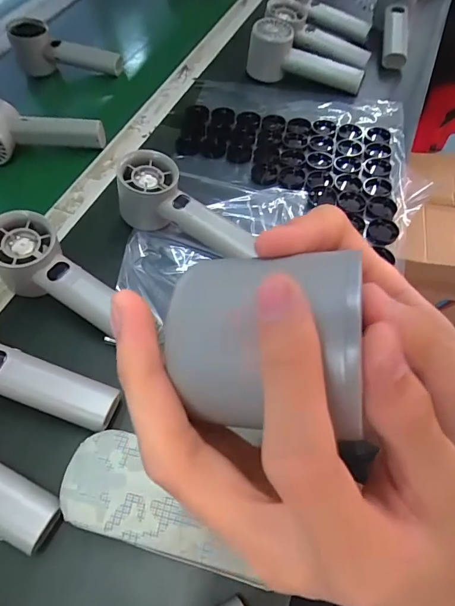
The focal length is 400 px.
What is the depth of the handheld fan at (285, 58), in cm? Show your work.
Opposite edges: (247, 55), (363, 71)
Physical size ≈ 16.3 cm
Apparent size = √((363 − 247)² + (71 − 55)²) = 117 px
Depth = focal length × physical size / apparent size = 400 × 16.3 / 117 = 55.7 cm
